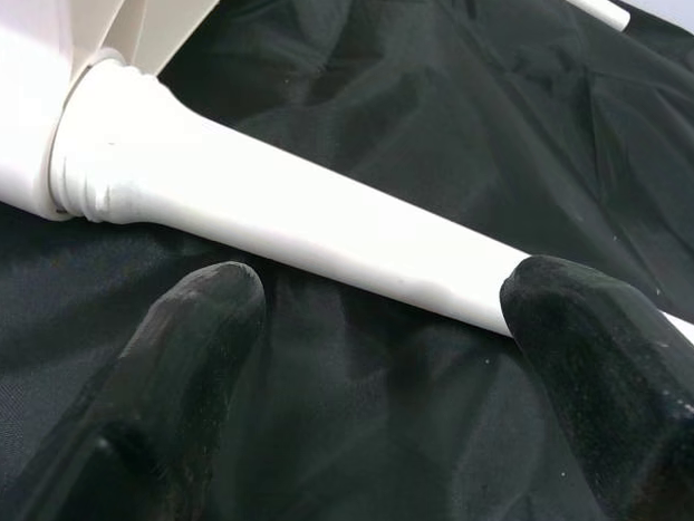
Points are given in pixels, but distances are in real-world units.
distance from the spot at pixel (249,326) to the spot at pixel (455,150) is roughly 17.9 cm
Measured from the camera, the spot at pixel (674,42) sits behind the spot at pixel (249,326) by 45.6 cm.
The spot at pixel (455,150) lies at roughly 23.7 cm from the camera.
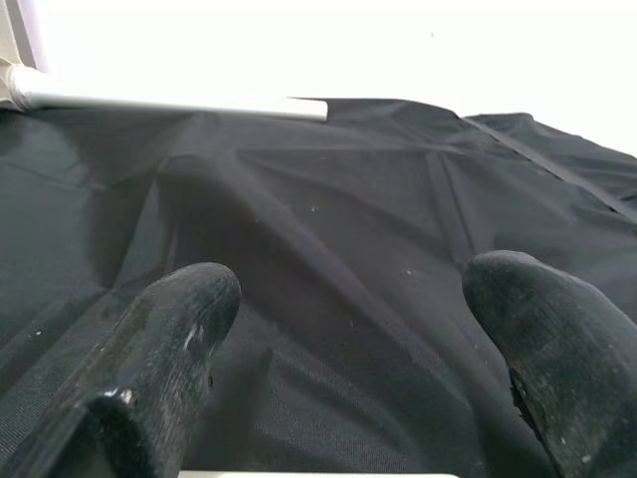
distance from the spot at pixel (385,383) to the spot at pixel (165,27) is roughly 53.2 cm
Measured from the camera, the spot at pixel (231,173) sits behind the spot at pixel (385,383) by 11.7 cm.
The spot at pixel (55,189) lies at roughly 24.7 cm from the camera.
